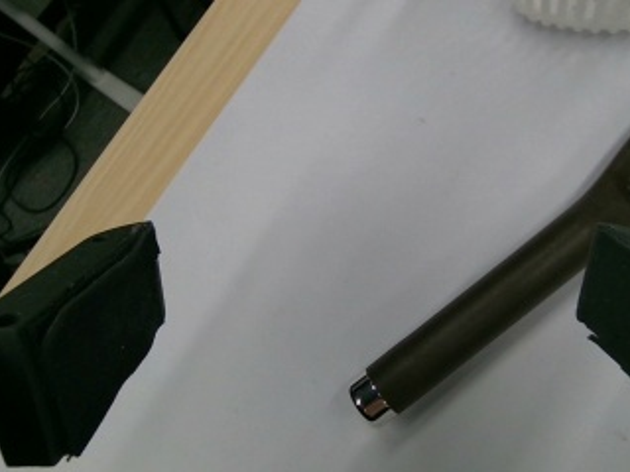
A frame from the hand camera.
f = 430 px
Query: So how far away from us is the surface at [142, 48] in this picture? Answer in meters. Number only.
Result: 1.42
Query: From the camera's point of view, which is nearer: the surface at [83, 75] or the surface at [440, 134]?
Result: surface at [440, 134]
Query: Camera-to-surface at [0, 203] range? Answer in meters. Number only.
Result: 1.46
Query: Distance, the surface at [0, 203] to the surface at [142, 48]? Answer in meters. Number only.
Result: 0.70
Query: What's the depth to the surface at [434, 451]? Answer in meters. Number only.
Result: 0.14
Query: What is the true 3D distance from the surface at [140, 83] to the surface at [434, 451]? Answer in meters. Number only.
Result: 1.46
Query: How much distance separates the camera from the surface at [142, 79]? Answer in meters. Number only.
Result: 1.36
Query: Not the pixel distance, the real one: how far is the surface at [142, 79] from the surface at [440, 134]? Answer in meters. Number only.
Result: 1.39
